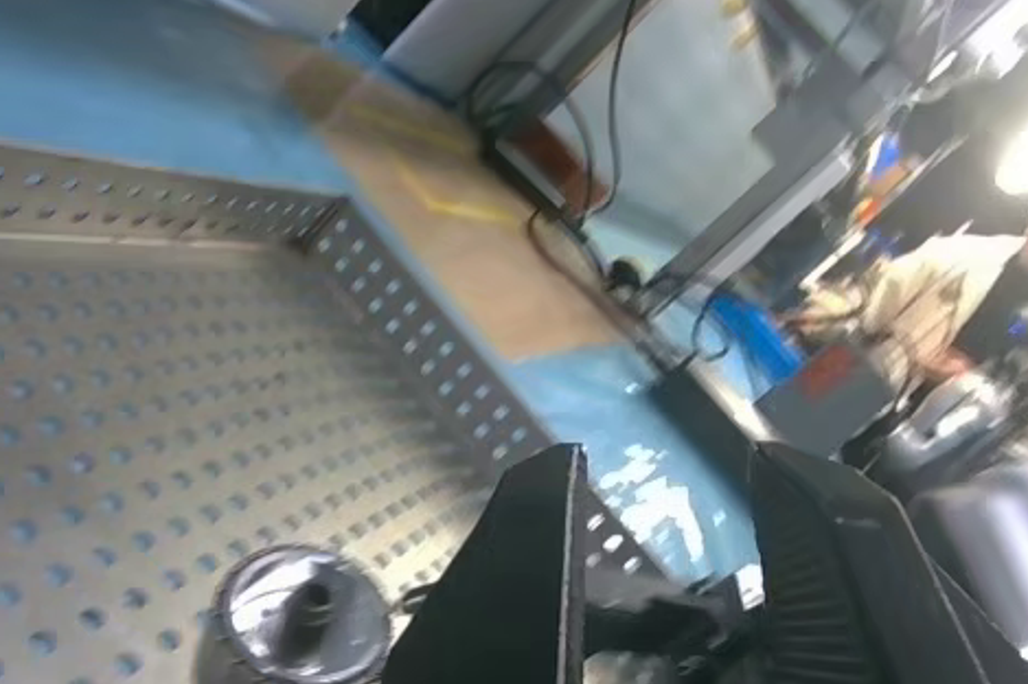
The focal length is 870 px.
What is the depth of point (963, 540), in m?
0.157
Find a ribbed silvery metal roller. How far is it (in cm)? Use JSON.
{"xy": [299, 623], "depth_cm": 18.1}
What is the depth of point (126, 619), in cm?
22.1
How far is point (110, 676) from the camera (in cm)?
20.6
